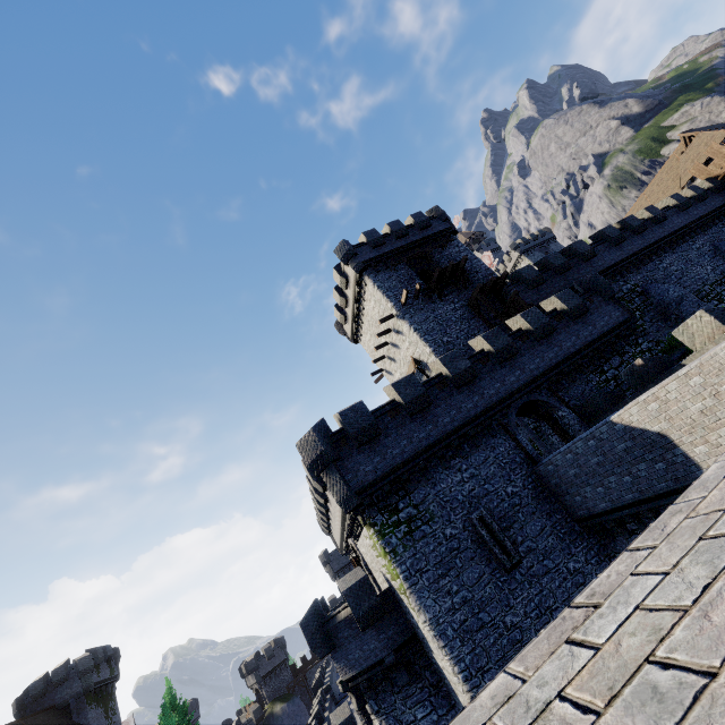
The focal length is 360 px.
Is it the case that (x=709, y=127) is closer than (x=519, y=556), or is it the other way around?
(x=519, y=556)

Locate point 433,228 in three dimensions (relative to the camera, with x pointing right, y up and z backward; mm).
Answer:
(6378, 12093, -32656)

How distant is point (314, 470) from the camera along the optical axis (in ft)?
53.4

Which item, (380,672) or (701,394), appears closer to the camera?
(701,394)

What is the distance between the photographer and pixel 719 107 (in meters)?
73.1

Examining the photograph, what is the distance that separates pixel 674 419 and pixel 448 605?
10.2 m

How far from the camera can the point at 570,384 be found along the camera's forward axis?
19.6 m

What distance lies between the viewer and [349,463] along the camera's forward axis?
16.1 m

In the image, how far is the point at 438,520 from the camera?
15.5m

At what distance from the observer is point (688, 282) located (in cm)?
2873

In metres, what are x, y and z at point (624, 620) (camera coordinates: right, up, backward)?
(0.82, -0.81, -1.13)

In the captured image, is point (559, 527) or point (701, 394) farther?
point (559, 527)

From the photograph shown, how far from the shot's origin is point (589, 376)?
19969mm

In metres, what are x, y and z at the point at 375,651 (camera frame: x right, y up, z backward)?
(0.59, -13.01, -16.30)

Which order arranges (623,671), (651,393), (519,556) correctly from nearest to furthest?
1. (623,671)
2. (651,393)
3. (519,556)

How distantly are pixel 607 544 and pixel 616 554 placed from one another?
0.45 m

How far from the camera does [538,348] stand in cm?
2022

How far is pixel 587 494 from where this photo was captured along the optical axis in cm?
1438

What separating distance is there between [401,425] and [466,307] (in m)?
14.7

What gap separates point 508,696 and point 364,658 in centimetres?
1983

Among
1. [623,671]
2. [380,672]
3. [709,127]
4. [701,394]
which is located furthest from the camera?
[709,127]

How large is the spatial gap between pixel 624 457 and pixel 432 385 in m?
8.43

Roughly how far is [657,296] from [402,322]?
1898cm
